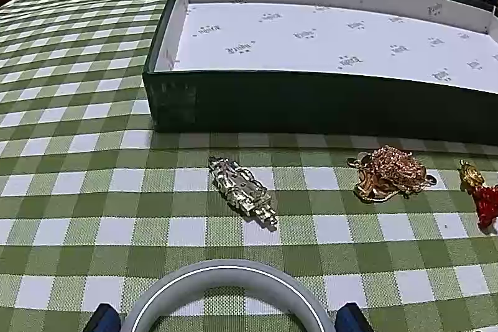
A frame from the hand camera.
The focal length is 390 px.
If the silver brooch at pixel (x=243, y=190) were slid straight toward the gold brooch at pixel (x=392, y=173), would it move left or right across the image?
right

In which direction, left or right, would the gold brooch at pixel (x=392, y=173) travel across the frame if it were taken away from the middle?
right

